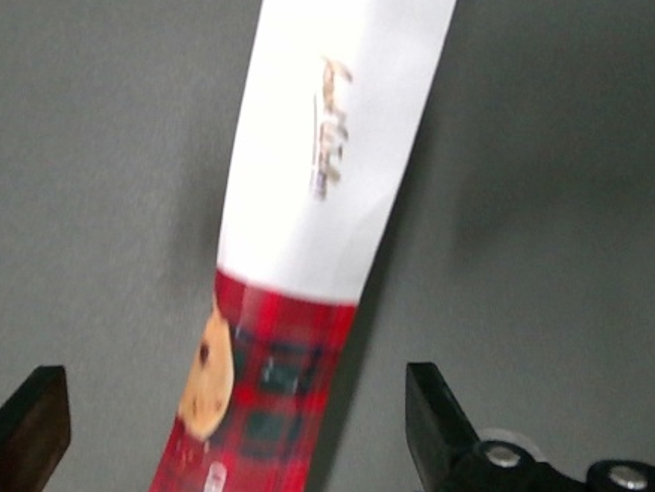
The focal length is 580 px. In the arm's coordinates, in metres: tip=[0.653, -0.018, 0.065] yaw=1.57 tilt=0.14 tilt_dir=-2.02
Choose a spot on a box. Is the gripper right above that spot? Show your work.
Box: pixel (338, 174)
Where the gripper would land: (231, 365)
Error right in the image ≈ 0.030 m
Error up in the image ≈ 0.055 m
Image right, in the arm's axes = (cos(yaw), sin(yaw)) = (cos(1.57), sin(1.57)) = (0.001, 1.000)
Image up, in the arm's axes = (-sin(yaw), cos(yaw)) = (-1.000, 0.001)
Move = error right × image right + error up × image up = 0.030 × (0.001, 1.000) + 0.055 × (-1.000, 0.001) = (-0.055, 0.030) m
Goal = tip + move = (0.653, -0.018) + (-0.055, 0.030) = (0.598, 0.012) m
Length of the move = √((-0.055)² + 0.030²) = 0.063 m
Lined up (within 0.02 m)? 0.063 ≥ 0.02, so no
